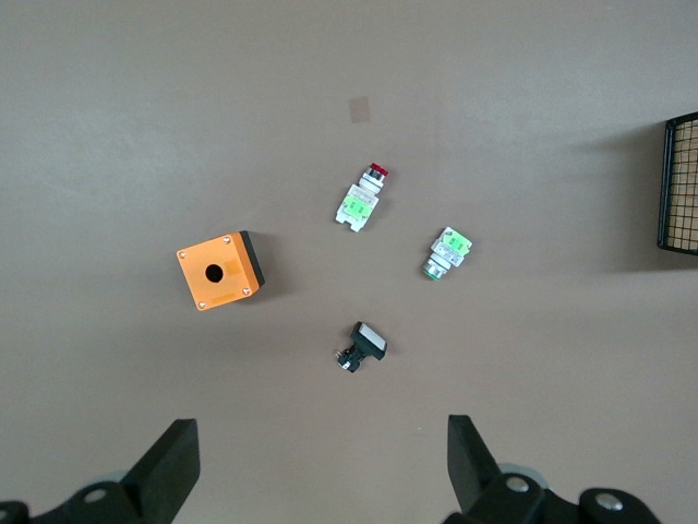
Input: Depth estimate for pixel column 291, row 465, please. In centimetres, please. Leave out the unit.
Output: 60.7
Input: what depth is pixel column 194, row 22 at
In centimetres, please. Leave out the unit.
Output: 50.7
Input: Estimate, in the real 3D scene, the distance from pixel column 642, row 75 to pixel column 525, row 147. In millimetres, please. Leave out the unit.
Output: 157
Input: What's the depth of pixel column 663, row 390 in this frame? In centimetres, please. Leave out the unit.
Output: 56.3
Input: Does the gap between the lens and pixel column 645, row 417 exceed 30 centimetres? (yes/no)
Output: Yes.
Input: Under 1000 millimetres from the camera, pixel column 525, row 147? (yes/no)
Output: Yes.
